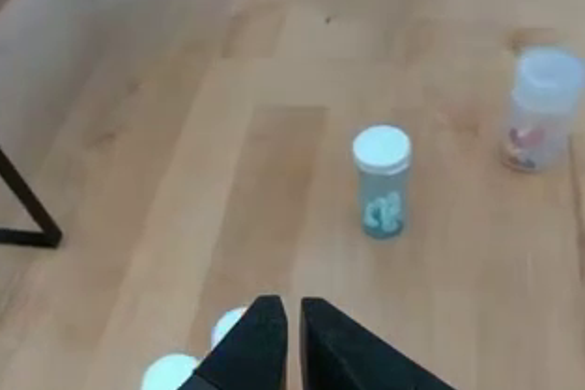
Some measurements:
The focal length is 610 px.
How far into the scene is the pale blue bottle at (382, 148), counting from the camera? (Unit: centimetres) It's roughly 28.2 cm from the lens.
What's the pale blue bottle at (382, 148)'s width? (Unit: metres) 0.022 m wide.
